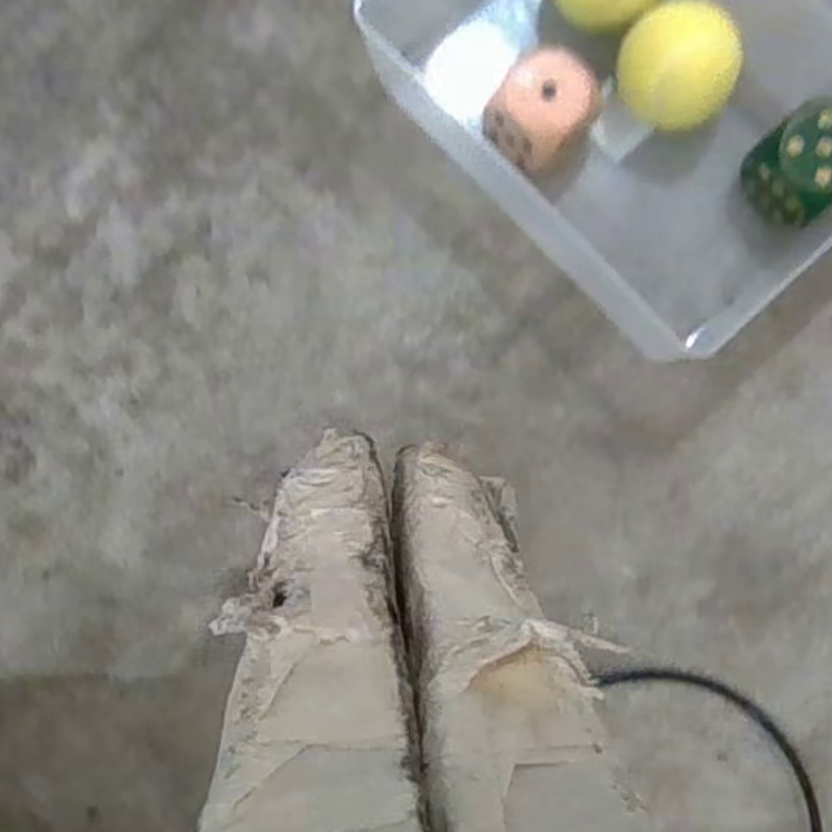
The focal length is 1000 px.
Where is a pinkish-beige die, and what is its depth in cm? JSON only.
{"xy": [538, 108], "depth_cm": 54.8}
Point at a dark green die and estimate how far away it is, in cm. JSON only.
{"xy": [807, 162], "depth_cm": 53.4}
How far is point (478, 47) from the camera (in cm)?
60.4
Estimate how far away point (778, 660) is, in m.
0.578
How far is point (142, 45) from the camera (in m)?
0.622
